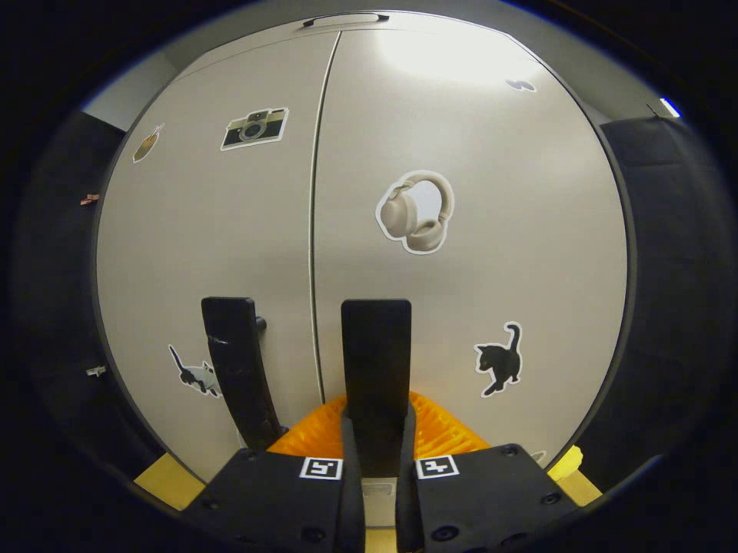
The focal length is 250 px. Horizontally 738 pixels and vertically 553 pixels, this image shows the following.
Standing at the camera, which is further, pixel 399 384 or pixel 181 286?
pixel 181 286

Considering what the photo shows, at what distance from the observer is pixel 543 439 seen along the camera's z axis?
0.145 metres

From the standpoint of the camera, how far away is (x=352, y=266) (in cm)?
14.5

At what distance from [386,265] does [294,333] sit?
0.254 feet

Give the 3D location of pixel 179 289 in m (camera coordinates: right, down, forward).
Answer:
(-0.155, 0.010, 0.158)

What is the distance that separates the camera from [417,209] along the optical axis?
0.140m

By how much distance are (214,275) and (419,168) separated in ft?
0.533

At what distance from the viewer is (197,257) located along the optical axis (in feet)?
0.509

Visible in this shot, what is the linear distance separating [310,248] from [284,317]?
0.054 m

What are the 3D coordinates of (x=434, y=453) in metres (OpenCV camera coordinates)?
(0.024, 0.075, 0.067)

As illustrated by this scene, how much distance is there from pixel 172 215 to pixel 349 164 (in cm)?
15.9

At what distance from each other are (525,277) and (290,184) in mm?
171

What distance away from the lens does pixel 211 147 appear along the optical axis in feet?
0.503

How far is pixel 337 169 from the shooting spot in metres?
0.142

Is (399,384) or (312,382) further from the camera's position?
(312,382)

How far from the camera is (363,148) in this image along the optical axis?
0.141m

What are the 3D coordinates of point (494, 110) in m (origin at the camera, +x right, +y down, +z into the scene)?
(0.098, -0.151, 0.134)

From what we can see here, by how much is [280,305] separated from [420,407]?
110 mm

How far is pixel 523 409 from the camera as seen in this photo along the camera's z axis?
0.473 feet

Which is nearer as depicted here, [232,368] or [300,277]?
[232,368]

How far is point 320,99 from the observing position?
14.7cm
